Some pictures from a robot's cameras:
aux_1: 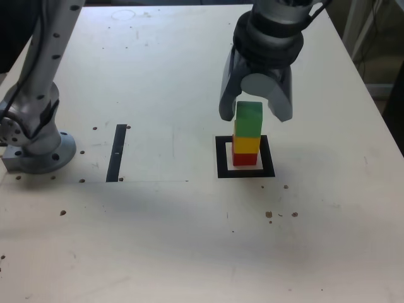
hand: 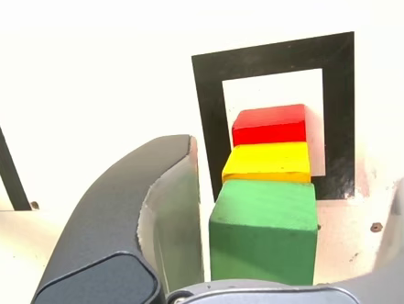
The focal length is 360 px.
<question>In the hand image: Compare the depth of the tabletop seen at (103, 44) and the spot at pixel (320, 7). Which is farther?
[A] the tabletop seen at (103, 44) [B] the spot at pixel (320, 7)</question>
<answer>A</answer>
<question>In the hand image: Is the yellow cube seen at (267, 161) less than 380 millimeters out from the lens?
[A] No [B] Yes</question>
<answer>B</answer>
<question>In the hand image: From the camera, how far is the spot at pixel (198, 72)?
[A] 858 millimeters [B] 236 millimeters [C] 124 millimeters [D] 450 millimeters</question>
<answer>B</answer>
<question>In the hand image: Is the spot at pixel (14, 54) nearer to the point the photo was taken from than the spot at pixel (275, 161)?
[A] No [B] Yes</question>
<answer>A</answer>
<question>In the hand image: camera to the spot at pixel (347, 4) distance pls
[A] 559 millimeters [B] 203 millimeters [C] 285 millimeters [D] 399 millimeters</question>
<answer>B</answer>
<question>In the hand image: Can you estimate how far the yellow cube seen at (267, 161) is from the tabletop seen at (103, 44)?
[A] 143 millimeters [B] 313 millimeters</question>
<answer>A</answer>
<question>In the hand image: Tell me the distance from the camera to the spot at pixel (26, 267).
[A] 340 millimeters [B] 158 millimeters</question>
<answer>A</answer>
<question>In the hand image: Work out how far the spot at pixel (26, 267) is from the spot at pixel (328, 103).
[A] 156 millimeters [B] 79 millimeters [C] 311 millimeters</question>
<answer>C</answer>
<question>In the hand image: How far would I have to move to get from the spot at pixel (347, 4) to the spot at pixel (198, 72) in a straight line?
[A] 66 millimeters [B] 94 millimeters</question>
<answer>B</answer>
